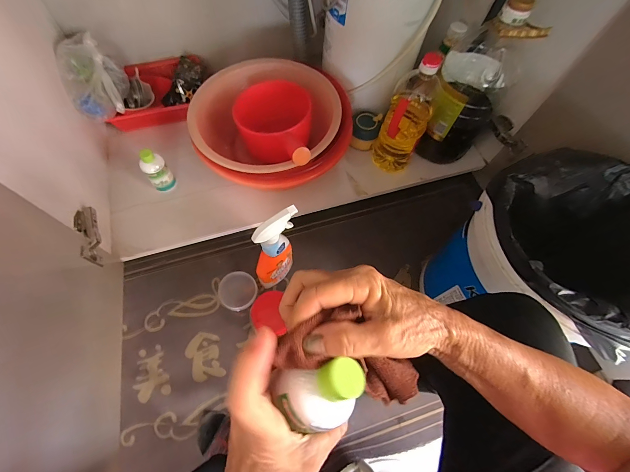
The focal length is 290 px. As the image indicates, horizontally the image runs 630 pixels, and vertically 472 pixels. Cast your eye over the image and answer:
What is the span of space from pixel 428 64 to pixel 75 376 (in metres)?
0.786

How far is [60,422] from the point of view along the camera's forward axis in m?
0.379

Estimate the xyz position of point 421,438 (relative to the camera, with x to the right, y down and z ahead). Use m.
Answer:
(0.215, 0.411, 0.592)

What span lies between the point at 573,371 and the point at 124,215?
806 mm

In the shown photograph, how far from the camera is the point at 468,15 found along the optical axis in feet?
2.330

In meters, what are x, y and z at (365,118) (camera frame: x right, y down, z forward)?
(0.130, -0.304, 0.766)

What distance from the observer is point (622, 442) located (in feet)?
0.687

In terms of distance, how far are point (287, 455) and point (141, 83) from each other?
0.890 m

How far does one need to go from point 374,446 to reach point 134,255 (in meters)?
0.651

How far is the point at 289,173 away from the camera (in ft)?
2.038

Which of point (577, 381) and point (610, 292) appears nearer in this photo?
point (577, 381)

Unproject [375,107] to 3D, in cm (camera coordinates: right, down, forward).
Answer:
(15.4, -33.1, 76.3)

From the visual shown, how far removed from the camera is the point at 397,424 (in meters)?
0.603

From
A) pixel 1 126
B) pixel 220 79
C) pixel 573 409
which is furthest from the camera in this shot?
pixel 220 79

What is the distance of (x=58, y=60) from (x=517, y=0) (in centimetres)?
92.5

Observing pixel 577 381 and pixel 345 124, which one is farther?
pixel 345 124

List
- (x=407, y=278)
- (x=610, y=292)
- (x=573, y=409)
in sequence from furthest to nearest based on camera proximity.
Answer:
(x=407, y=278)
(x=610, y=292)
(x=573, y=409)

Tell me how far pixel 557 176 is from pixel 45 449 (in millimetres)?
812

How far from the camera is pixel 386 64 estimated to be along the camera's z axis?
681mm

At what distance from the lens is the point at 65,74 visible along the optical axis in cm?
63.8

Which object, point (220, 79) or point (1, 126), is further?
point (220, 79)

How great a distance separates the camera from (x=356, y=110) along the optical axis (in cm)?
77.3

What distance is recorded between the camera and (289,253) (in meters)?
0.643
